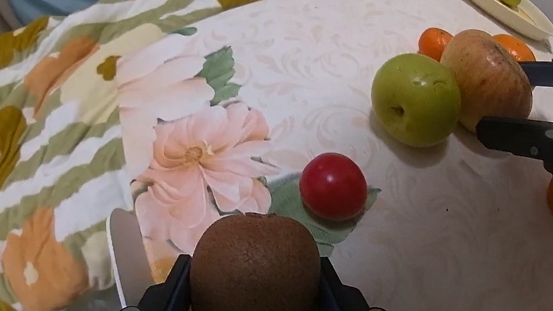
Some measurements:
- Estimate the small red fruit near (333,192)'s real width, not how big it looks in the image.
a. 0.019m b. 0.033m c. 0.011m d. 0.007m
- b.
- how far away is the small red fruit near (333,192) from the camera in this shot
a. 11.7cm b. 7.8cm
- a.
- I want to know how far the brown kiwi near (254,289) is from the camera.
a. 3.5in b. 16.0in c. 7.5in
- a.
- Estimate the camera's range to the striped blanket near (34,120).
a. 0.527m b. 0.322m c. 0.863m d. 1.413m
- a.
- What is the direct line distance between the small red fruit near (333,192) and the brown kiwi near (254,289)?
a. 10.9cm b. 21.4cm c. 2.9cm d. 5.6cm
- d.
